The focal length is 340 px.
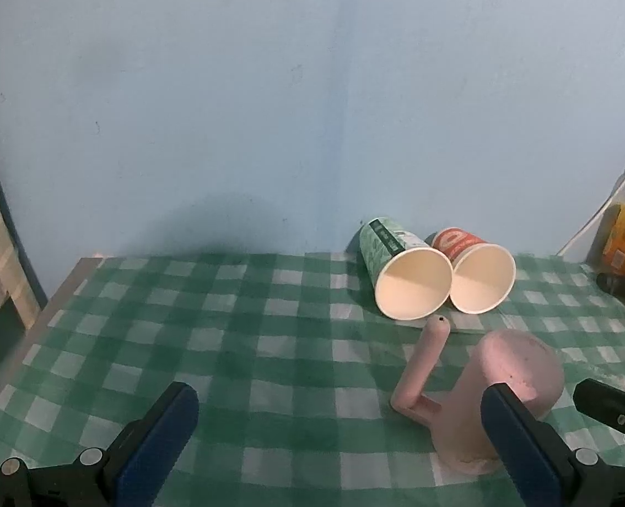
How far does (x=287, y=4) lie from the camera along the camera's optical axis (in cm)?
30.2

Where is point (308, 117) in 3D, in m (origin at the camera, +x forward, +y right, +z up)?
(0.375, -0.007, 0.159)

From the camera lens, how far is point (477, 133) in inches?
15.38

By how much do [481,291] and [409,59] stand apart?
30.0cm

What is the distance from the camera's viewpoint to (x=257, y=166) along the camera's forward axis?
400mm

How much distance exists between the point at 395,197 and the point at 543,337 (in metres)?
0.261

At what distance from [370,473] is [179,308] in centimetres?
25.3

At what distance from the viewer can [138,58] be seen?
1.029ft

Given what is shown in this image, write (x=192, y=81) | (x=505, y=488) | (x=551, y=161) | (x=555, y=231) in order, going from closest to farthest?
1. (x=505, y=488)
2. (x=192, y=81)
3. (x=551, y=161)
4. (x=555, y=231)

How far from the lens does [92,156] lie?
0.365 meters

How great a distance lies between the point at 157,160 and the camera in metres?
0.381

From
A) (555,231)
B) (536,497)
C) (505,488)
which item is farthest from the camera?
(555,231)

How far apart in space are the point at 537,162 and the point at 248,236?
16.96 inches

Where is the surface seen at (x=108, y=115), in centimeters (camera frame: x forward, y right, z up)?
(34.2, -25.5, 17.7)

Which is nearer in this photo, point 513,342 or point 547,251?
point 513,342

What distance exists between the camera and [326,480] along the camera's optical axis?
196 millimetres

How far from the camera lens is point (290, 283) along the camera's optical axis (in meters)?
0.400

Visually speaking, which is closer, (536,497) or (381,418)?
(536,497)

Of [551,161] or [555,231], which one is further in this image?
[555,231]

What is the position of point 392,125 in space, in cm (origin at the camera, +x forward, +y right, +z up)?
(38.4, 9.4, 15.7)

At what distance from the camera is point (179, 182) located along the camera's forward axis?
399mm

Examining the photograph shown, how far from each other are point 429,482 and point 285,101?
0.396 meters

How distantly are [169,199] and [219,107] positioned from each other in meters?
0.132
